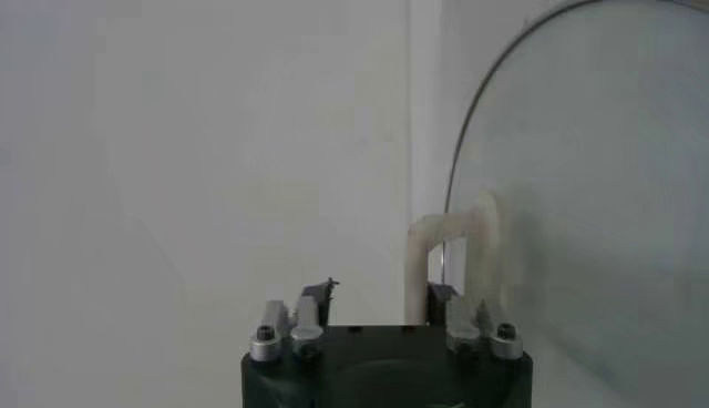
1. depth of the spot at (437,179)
About 36.2 centimeters
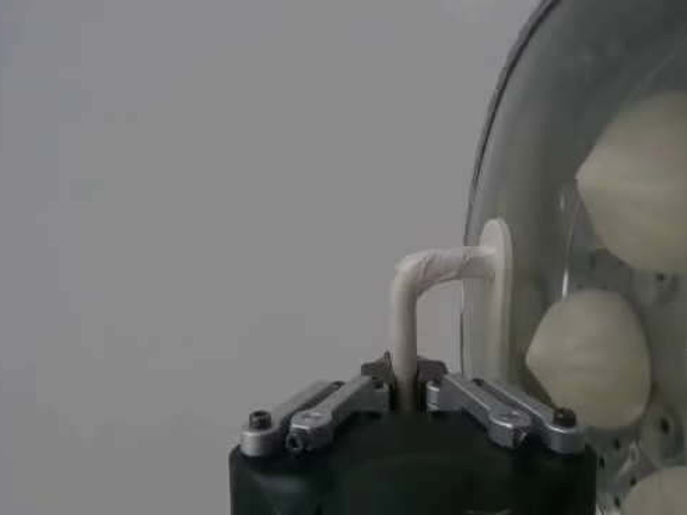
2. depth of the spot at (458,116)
About 47.3 centimeters
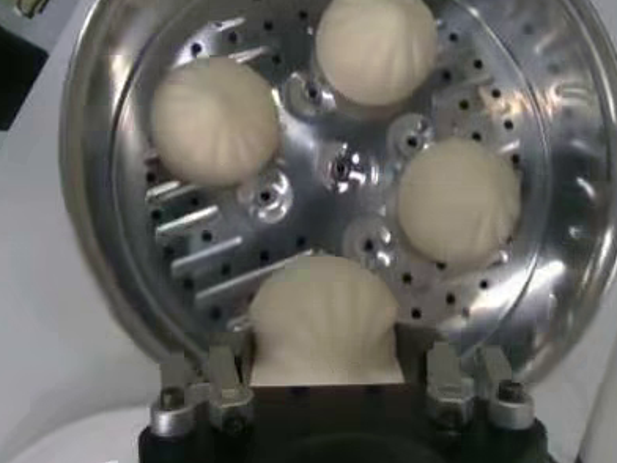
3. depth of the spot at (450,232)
About 29.4 centimeters
